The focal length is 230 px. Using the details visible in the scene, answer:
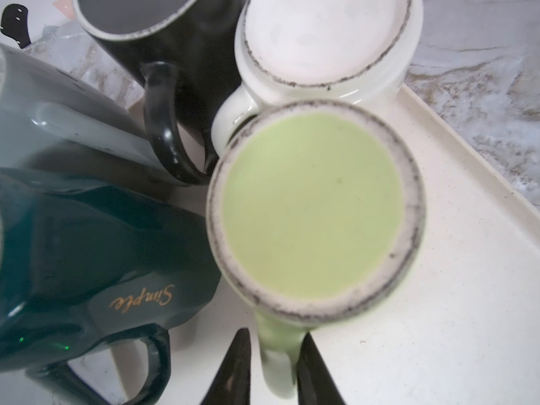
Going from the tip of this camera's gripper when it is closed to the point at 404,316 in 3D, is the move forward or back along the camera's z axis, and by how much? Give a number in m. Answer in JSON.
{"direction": "forward", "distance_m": 0.040}

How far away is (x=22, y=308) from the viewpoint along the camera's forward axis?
7.0cm

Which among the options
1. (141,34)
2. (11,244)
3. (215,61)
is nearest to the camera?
(11,244)

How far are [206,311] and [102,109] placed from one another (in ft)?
0.450

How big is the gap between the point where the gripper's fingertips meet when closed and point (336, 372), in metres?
0.071

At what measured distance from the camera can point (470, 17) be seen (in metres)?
0.165

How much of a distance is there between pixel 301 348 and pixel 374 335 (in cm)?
8.2

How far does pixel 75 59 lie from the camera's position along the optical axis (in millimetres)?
254

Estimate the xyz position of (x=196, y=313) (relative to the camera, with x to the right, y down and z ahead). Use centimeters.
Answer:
(-5.1, 7.3, 15.8)

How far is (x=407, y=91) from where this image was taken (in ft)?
0.513

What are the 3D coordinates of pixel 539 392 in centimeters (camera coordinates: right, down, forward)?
(14.2, 9.3, 11.2)

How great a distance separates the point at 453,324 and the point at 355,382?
6.6 cm

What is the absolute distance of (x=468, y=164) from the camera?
144mm

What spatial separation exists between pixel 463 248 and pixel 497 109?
0.090m

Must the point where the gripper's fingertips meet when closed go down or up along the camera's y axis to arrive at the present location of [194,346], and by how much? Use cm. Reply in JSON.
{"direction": "down", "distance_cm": 4.1}

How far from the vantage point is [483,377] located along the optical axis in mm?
118

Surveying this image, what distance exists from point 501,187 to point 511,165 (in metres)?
0.015

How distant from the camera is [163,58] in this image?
10.2 centimetres

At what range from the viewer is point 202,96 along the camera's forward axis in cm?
12.2

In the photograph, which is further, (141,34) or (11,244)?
(141,34)

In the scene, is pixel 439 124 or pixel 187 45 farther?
pixel 439 124

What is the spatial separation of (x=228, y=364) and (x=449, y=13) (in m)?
0.251

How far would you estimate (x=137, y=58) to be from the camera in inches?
4.00

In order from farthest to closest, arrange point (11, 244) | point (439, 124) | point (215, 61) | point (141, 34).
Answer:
point (439, 124), point (215, 61), point (141, 34), point (11, 244)

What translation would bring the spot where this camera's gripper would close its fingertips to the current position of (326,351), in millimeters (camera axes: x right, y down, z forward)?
(33, 33, 45)

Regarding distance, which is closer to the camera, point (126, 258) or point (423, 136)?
point (126, 258)

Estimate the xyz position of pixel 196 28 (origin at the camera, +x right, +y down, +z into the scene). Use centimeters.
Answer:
(-3.1, -7.0, 10.1)
